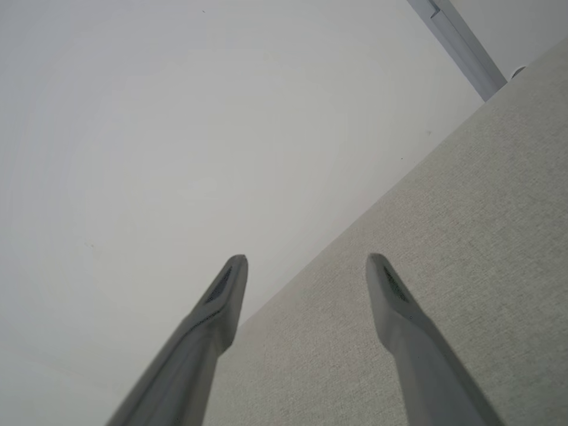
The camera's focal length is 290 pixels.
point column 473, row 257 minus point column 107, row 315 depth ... -0.55 m
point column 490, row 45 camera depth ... 0.50 m
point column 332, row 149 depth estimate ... 0.55 m
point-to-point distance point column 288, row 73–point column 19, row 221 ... 0.68 m
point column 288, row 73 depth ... 0.51 m
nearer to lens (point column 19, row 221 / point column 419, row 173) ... point column 419, row 173
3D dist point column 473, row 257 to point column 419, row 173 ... 0.17 m
